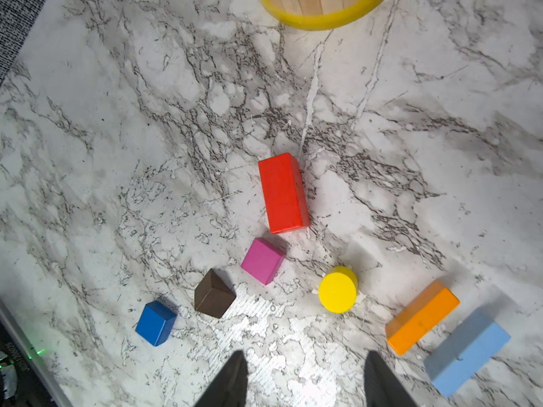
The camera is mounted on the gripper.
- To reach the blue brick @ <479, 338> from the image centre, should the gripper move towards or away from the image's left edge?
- Away from
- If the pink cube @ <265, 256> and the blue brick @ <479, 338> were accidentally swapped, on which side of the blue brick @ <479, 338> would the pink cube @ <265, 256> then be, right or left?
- Right
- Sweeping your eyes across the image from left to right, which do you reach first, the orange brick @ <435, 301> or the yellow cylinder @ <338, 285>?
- The yellow cylinder
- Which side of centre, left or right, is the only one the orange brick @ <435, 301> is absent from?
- Left
